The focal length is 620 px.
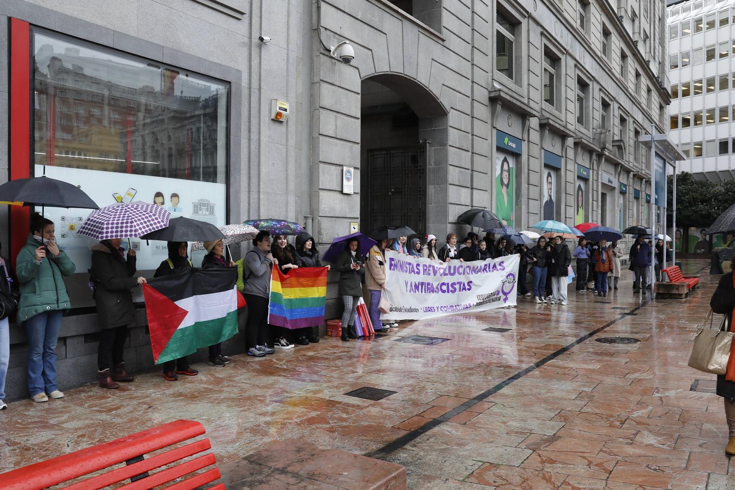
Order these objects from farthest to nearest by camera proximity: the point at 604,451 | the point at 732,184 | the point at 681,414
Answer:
1. the point at 732,184
2. the point at 681,414
3. the point at 604,451

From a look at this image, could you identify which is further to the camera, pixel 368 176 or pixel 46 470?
pixel 368 176

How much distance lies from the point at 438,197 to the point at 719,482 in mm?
11883

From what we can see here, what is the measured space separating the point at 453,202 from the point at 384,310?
17.5ft

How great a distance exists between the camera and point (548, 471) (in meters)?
4.45

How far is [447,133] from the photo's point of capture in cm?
1547

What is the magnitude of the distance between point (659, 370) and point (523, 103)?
12708 millimetres

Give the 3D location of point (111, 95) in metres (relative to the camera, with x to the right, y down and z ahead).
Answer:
(-3.26, -1.91, 8.10)

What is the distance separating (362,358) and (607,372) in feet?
10.8

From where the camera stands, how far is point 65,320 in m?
7.16

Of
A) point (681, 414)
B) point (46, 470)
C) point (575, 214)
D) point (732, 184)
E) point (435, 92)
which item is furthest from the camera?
point (732, 184)

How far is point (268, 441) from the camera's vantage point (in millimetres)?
5179

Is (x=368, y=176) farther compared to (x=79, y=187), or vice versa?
(x=368, y=176)

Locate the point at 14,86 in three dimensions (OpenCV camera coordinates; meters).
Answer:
(-3.84, -1.73, 6.96)

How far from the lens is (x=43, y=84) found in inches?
288

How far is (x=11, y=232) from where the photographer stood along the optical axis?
687 centimetres

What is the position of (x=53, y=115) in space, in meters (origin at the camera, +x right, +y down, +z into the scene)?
(-3.65, -1.51, 7.42)

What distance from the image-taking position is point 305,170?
11.1 meters

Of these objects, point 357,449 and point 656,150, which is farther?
point 656,150

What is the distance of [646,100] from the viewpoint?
39.8m

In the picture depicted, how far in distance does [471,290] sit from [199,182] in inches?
275

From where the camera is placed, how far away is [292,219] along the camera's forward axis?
10619 millimetres

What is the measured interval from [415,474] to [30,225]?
194 inches
